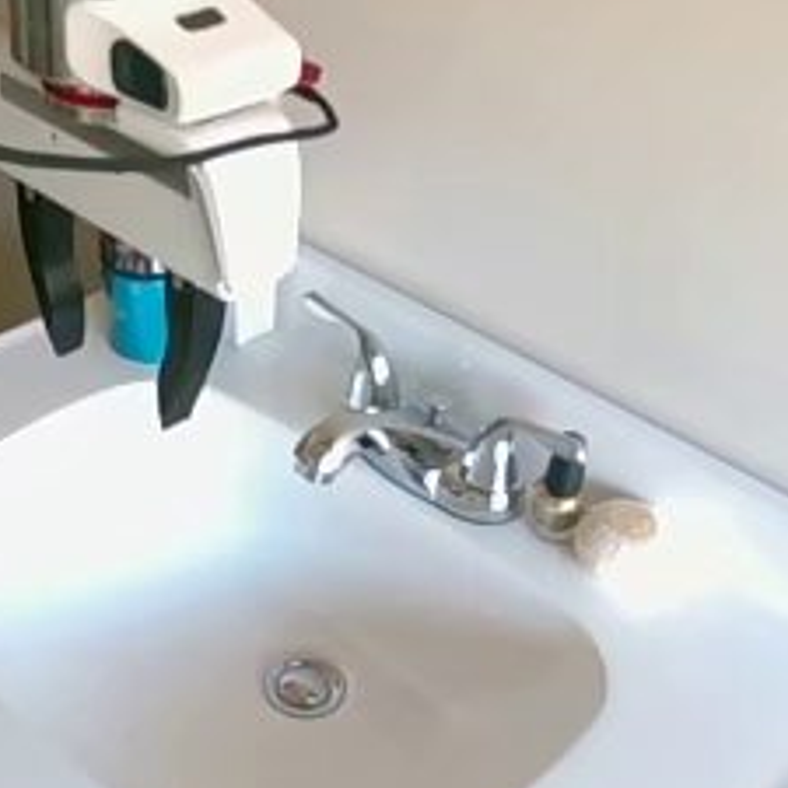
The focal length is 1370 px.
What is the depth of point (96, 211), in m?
0.61
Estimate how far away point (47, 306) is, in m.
0.69
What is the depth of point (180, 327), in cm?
61.1
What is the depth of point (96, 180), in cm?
60.4
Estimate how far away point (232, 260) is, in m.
0.55
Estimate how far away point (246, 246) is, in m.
0.55
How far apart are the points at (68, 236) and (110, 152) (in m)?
0.09
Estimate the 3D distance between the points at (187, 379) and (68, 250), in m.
0.10
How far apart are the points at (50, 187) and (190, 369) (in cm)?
10.7
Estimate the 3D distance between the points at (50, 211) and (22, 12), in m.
0.12
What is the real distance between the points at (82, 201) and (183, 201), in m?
0.07
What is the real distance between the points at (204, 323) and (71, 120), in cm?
10.8
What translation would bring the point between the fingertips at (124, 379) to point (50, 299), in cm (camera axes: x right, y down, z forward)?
-3.7, -4.0, 0.2
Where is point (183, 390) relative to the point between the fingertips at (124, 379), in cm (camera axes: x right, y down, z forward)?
3.2, 0.5, -4.6
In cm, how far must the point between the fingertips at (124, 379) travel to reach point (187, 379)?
6.0
